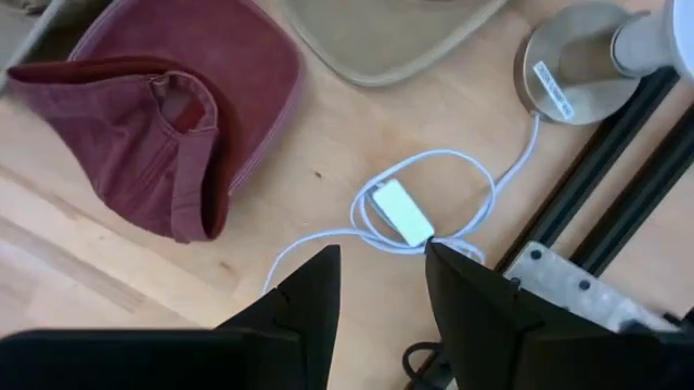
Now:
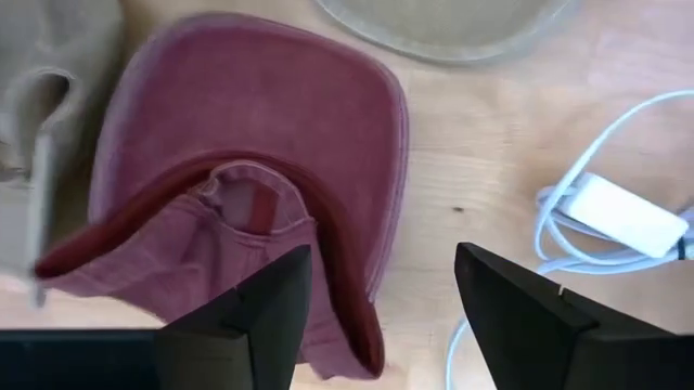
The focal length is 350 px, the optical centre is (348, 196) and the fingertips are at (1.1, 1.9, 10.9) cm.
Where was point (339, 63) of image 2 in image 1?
[280, 46]
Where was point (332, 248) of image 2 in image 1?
[222, 154]
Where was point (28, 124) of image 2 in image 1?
out of view
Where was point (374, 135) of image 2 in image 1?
[278, 95]
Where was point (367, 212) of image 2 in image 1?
[254, 140]
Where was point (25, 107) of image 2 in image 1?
out of view
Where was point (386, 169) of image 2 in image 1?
[275, 115]
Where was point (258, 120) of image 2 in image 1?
[214, 57]
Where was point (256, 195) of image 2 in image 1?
[189, 105]
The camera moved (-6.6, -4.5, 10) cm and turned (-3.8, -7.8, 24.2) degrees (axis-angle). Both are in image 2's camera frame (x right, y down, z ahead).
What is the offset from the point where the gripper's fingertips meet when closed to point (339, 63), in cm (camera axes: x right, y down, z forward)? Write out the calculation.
In image 1: (280, 46)
Lens distortion: small
Corrected for the turn = (280, 46) rotated by (3.8, 7.8, -24.2) degrees = (266, 55)
Shift in x = 266 - 339 = -73 px
Pixels from centre = 266 - 348 = -82 px
Depth = (focal length × move right - pixels from centre × move ahead) / shift = (350 × (-6.6) - (-82) × 10) / (-73) = (-2310 - (-820)) / (-73) = -1490 / (-73) = 20.4 cm
Right of the camera = (x - centre x) × depth / focal length = (339 - 348) × 20.4 / 350 = -0.5 cm
Down from the camera = (y - centre y) × depth / focal length = (63 - 196) × 20.4 / 350 = -7.8 cm
Offset = (right, down, depth) - fingertips = (-0.5, -7.8, 20.4) - (1.1, 1.9, 10.9) = (-1.6, -9.7, 9.5) cm
Would the fingertips close on that exact spot? no
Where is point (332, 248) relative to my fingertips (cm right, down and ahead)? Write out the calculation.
In image 1: (222, 154)
Lens distortion: small
Corrected for the turn = (222, 154) rotated by (3.8, 7.8, -24.2) degrees = (261, 177)
Shift in x = 261 - 332 = -71 px
Pixels from centre = 261 - 348 = -87 px
Depth = (focal length × move right - pixels from centre × move ahead) / shift = (350 × (-6.6) - (-87) × 10) / (-71) = (-2310 - (-870)) / (-71) = -1440 / (-71) = 20.3 cm
Right of the camera = (x - centre x) × depth / focal length = (332 - 348) × 20.3 / 350 = -0.9 cm
Down from the camera = (y - centre y) × depth / focal length = (248 - 196) × 20.3 / 350 = 3.0 cm
Offset = (right, down, depth) - fingertips = (-0.9, 3.0, 20.3) - (1.1, 1.9, 10.9) = (-2.0, 1.1, 9.4) cm
Would the fingertips close on that exact spot? no
